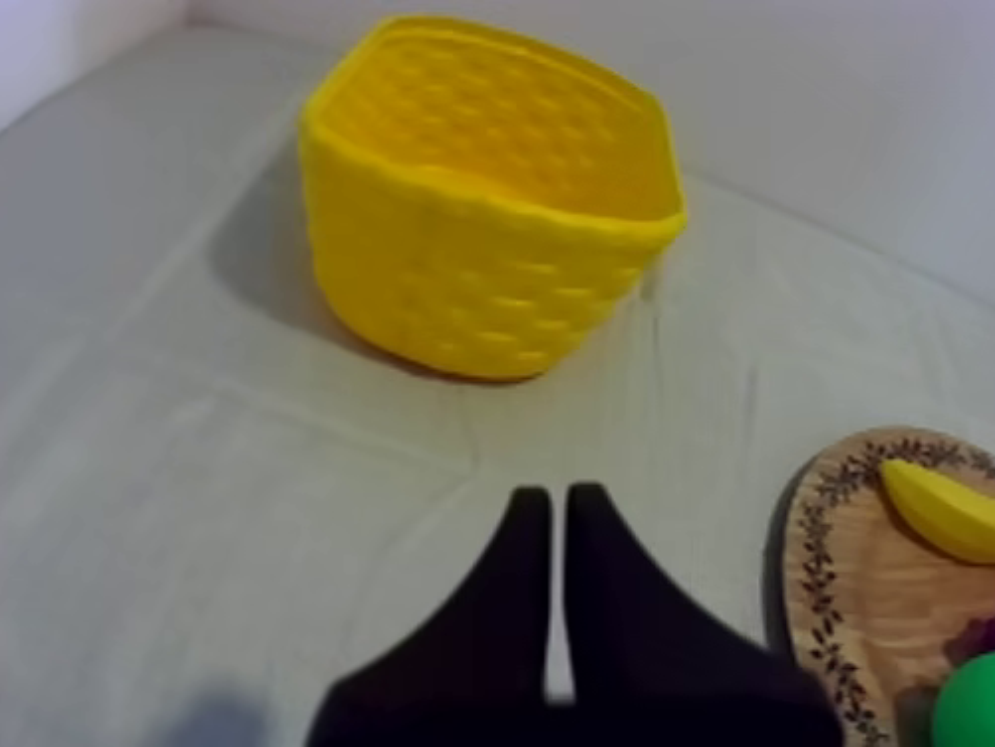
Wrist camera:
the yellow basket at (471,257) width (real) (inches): 6.8
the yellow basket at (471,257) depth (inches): 13.2
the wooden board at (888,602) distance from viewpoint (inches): 14.7
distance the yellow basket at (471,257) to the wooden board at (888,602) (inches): 11.1
